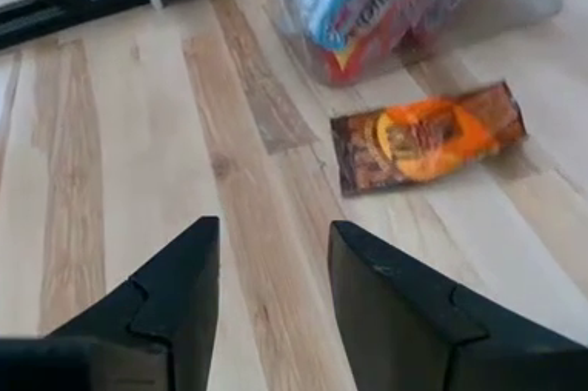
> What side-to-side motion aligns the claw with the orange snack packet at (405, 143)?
4.5 in to the right
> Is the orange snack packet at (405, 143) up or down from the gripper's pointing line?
down
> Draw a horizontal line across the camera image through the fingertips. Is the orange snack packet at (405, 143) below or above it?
above
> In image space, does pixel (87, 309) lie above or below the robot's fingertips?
below
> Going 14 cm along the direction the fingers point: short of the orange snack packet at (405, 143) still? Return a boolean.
true
